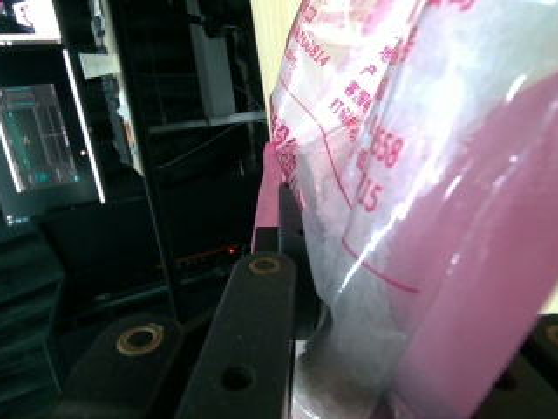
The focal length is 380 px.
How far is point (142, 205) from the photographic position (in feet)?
6.009

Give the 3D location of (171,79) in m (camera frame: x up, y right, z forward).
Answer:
(0.619, -0.508, 1.819)

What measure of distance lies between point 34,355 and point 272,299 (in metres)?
2.736

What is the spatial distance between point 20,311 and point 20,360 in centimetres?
28.0

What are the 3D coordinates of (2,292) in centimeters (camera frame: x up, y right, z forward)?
(-46.9, -156.2, 218.5)

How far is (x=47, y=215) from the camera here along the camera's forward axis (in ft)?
5.634

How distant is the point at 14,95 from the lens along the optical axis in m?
1.560

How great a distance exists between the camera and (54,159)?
1.675 metres

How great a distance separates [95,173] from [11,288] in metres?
1.031

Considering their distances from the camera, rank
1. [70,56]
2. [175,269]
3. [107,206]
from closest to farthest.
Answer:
[175,269]
[70,56]
[107,206]

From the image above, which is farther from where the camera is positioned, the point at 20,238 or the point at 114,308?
the point at 20,238

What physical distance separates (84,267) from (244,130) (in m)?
1.030

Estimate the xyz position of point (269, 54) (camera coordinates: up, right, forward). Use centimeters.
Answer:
(19.6, -1.2, 48.2)

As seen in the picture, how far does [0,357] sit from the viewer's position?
2189 mm

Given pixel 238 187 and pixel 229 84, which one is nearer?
pixel 229 84

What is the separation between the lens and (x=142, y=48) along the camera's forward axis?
177.0cm

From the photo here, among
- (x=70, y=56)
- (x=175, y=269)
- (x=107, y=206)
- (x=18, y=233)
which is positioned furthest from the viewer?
(x=18, y=233)

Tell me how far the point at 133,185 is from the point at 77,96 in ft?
1.487

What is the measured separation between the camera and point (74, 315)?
1.706 meters

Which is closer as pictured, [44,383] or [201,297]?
[201,297]

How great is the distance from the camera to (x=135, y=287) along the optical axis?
6.203ft

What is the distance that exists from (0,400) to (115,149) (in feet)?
5.504

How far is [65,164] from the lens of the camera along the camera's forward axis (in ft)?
5.559
